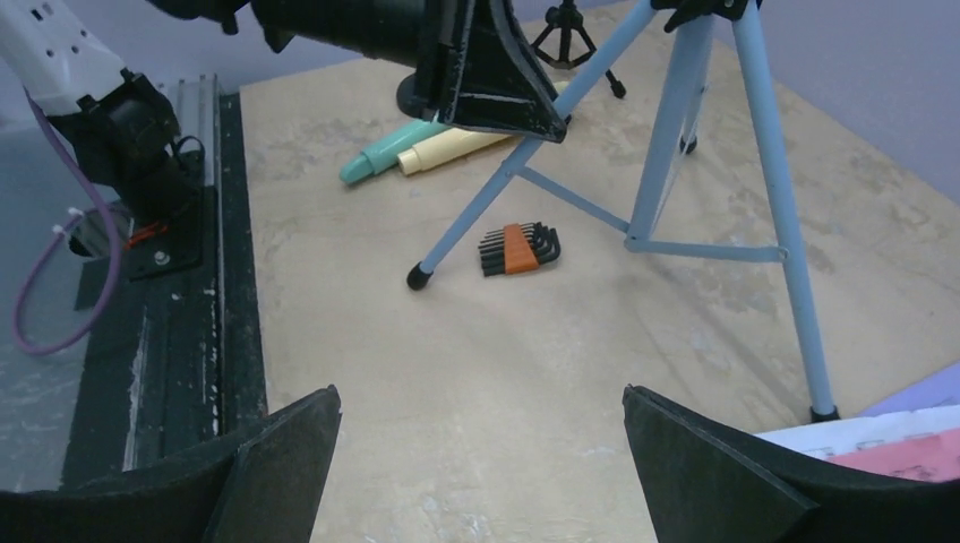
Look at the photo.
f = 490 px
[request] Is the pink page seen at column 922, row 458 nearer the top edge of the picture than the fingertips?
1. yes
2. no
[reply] 2
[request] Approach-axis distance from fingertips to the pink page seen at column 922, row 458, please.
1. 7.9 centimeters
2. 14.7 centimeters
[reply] 1
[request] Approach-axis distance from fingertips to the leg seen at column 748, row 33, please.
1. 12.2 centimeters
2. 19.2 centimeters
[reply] 2
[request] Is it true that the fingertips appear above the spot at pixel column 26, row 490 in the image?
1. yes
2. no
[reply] 1
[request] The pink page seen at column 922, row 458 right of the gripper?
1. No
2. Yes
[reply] 2
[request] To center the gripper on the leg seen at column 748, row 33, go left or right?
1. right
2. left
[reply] 1
